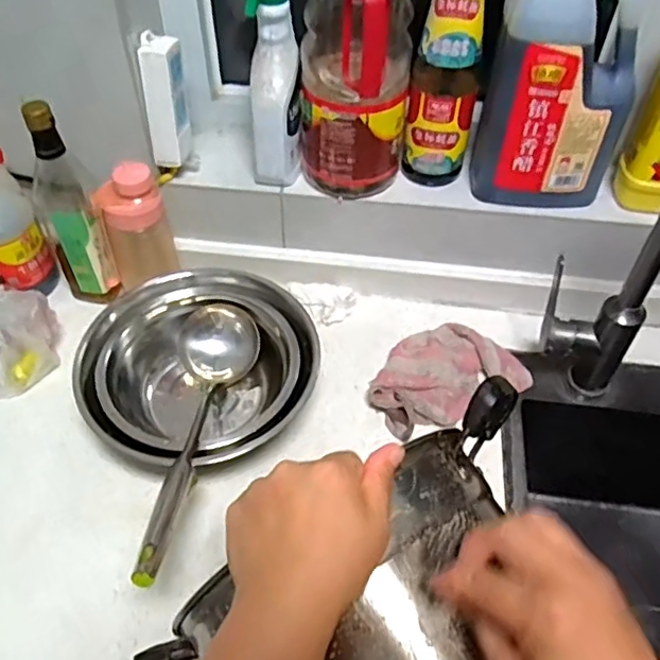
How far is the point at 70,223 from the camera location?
2.322ft

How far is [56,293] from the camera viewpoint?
801 mm

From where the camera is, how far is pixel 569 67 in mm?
602

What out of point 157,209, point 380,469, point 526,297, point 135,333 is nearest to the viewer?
point 380,469

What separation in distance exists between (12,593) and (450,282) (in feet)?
1.90

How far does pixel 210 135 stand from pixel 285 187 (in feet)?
0.48

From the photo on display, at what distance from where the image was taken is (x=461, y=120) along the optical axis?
2.300ft

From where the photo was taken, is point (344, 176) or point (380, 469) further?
point (344, 176)

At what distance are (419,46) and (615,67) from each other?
0.19 metres

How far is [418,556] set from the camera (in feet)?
1.19

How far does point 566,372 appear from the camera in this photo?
28.79 inches

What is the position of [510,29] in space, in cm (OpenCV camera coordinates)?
(16.8, -28.0, 60.5)

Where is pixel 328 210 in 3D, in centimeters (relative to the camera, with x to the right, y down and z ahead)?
(-0.2, -14.6, 78.4)

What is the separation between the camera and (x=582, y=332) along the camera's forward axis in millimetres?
670

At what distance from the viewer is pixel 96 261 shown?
29.05 inches

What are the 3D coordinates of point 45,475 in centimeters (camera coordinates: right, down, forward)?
(-29.2, 14.9, 63.9)

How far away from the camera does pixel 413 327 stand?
2.560ft

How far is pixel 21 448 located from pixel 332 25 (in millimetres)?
534

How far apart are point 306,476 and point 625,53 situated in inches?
21.06

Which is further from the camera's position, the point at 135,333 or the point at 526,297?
the point at 526,297

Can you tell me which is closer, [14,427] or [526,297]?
[14,427]

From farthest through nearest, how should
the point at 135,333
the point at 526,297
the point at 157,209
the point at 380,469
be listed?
the point at 526,297
the point at 157,209
the point at 135,333
the point at 380,469

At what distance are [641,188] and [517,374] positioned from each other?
235mm
